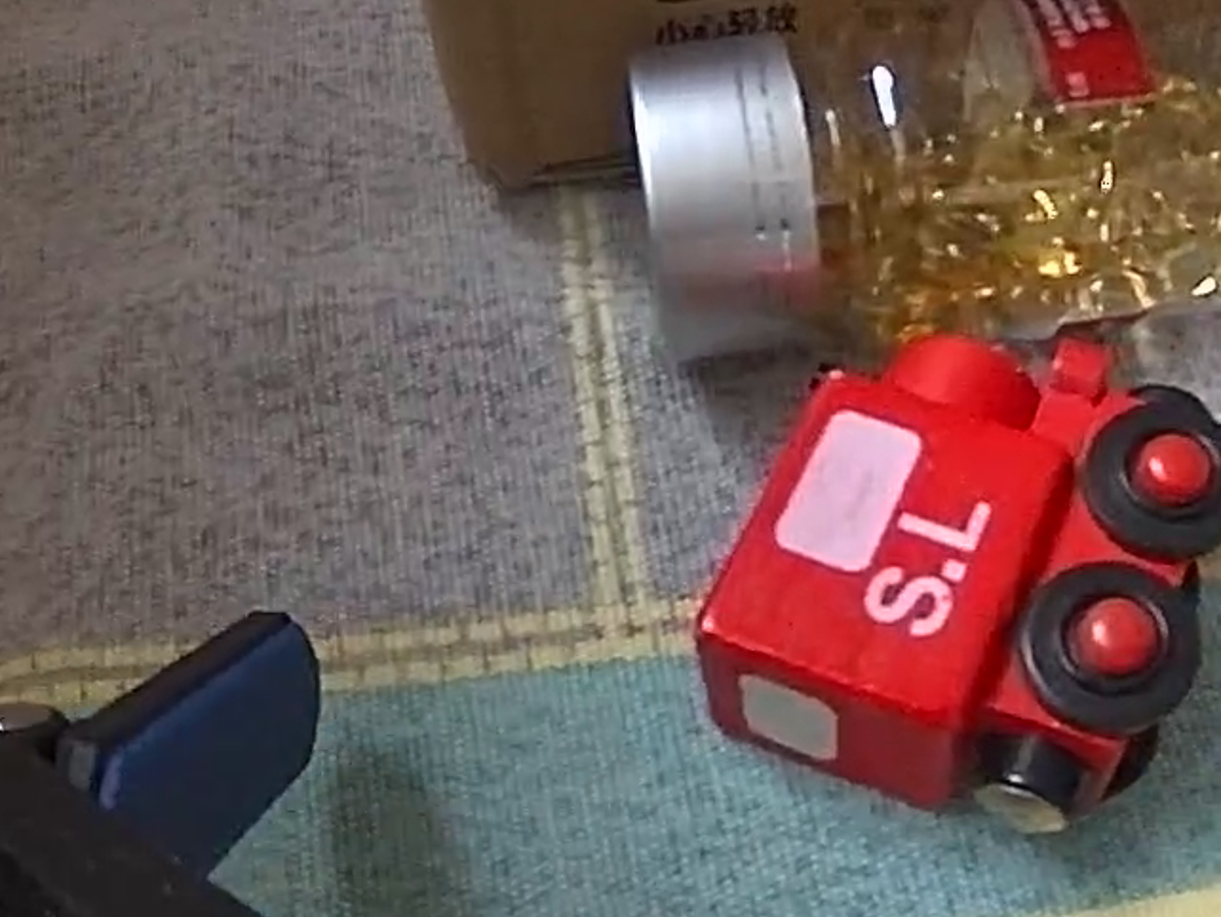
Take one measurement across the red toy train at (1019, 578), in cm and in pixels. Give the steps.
Real span ≈ 4.7 cm
Opposite edges: (768, 479), (1196, 648)
Span in the image = √((1196 - 768)² + (648 - 479)²) = 460 px
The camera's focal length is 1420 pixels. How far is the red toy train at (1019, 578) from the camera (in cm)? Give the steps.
Distance = focal length · real span / span in the image = 1420 · 4.7 / 460 = 14.5 cm
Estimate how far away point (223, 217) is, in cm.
19.9
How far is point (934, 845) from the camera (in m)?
0.151
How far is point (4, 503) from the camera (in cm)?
17.1
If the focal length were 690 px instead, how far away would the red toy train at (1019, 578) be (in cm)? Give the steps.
Distance = focal length · real span / span in the image = 690 · 4.7 / 460 = 7.0 cm
